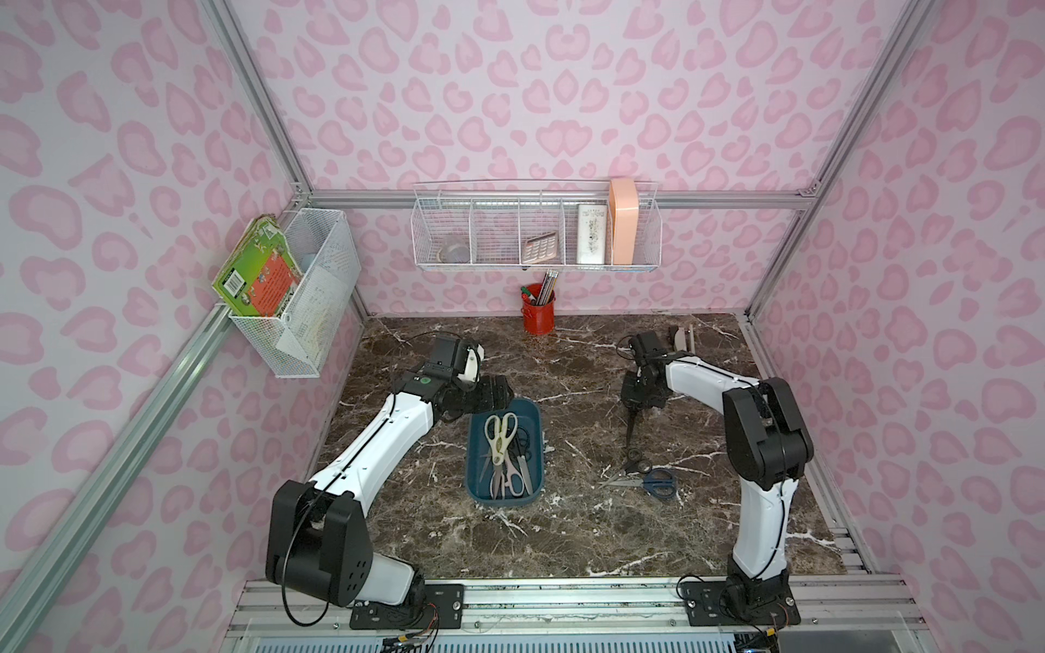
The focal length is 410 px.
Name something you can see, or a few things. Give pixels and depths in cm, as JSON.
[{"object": "red pen cup", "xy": [537, 320], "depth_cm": 117.4}, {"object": "small pink calculator", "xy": [539, 248], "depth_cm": 96.1}, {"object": "white card pack", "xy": [591, 219], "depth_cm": 93.4}, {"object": "pens in cup", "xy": [548, 285], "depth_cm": 113.9}, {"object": "pink box on shelf", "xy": [624, 203], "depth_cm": 82.6}, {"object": "clear tape roll", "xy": [452, 253], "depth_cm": 94.5}]
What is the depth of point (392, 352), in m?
1.156
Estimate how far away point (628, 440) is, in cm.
96.9
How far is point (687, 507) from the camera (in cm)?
86.7
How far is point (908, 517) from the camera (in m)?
0.766
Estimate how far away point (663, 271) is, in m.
1.164
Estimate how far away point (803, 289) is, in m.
1.063
